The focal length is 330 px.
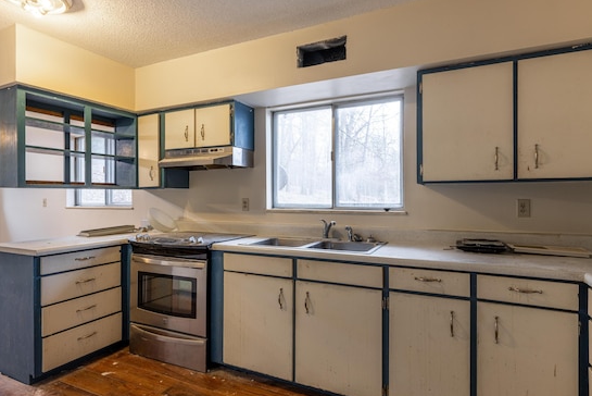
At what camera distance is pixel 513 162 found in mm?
1822

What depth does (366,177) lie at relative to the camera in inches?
105

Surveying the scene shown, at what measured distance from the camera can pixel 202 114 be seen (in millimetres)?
2840

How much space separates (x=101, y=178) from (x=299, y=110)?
2.44 meters

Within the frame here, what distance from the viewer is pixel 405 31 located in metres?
2.02

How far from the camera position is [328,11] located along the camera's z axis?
2130 millimetres

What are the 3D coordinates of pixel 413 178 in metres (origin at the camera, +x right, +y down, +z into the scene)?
(0.87, -0.14, 2.39)

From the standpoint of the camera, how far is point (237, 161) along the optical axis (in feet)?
9.03

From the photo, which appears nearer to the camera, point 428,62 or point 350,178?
point 428,62

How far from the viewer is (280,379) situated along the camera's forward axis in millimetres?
2170

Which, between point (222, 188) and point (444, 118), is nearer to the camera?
point (444, 118)

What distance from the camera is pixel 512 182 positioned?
1.91m

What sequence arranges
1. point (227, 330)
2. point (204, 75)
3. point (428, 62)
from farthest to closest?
1. point (204, 75)
2. point (227, 330)
3. point (428, 62)

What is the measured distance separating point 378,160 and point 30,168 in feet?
14.0

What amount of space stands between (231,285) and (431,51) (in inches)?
79.1

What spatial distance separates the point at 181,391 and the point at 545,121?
107 inches

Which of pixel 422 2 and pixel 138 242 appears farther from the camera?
pixel 138 242

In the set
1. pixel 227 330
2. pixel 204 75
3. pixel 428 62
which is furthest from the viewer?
pixel 204 75

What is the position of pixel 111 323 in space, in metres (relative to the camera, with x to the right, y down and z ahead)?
(-1.48, 1.01, 2.72)

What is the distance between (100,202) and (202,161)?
90.2 inches

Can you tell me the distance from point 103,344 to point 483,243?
2876 millimetres

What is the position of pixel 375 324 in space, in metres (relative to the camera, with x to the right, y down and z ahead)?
(0.46, 0.73, 1.88)

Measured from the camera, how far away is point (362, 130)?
8.80 ft
